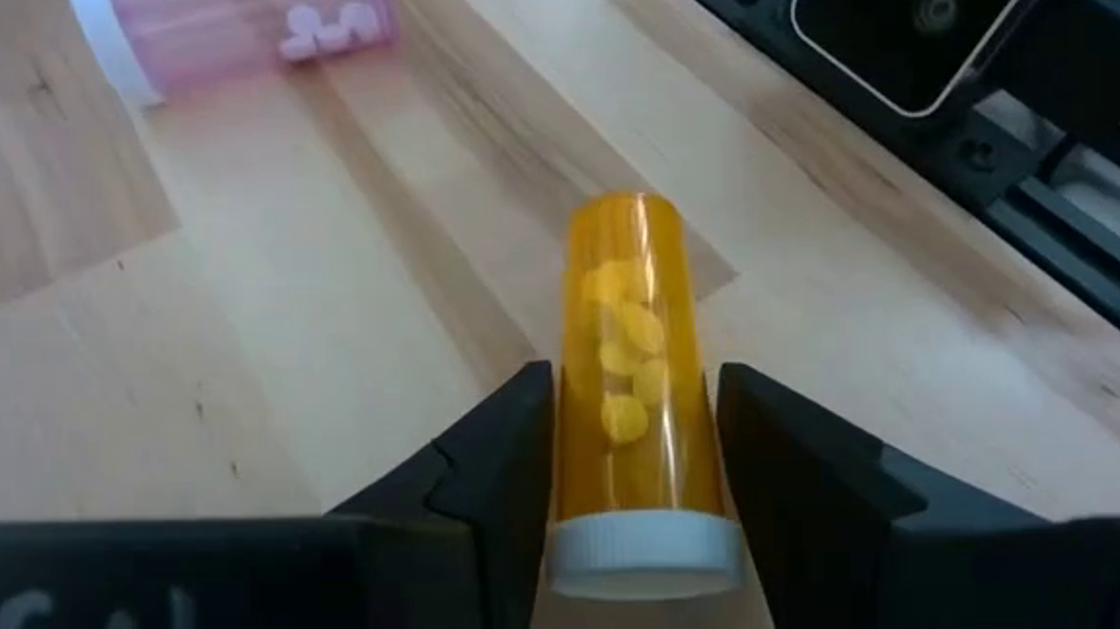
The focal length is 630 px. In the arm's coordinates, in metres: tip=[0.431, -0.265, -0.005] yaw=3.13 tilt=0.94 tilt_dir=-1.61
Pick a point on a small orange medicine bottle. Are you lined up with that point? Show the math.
Small orange medicine bottle: at (645, 540)
Where the gripper would land if lowered straight down: (635, 394)
Offset right in the picture ≈ -0.002 m
Offset up in the picture ≈ -0.027 m
Picture right, in the arm's axes = (cos(yaw), sin(yaw)) = (cos(3.13), sin(3.13)) = (-1.000, 0.012)
Picture up, in the arm's axes = (-sin(yaw), cos(yaw)) = (-0.012, -1.000)
Move = offset right × picture right + offset up × picture up = -0.002 × (-1.000, 0.012) + (-0.027) × (-0.012, -1.000) = (0.002, 0.027) m
Target = tip + move = (0.431, -0.265) + (0.002, 0.027) = (0.433, -0.238) m
Length of the move = √(0.002² + 0.027²) = 0.027 m
Lined up (within 0.02 m)? 0.027 ≥ 0.02, so no
